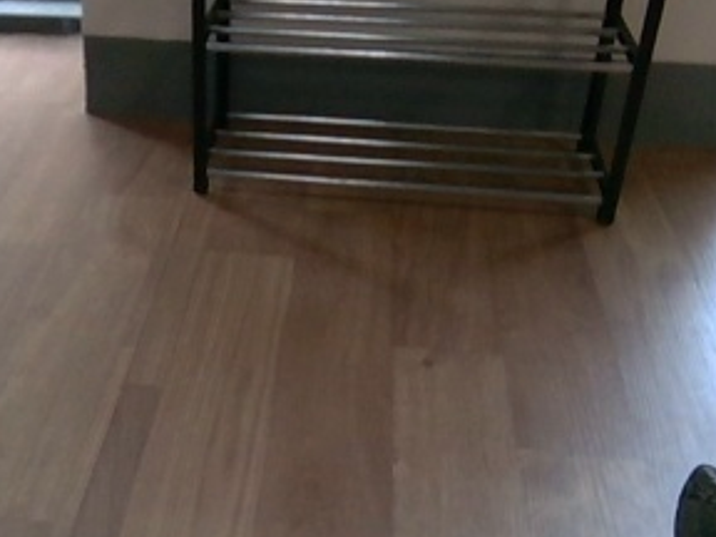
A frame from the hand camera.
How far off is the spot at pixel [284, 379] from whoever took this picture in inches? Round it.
approximately 36 inches
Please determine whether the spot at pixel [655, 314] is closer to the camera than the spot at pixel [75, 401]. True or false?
false
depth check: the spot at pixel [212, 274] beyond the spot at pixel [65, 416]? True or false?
true
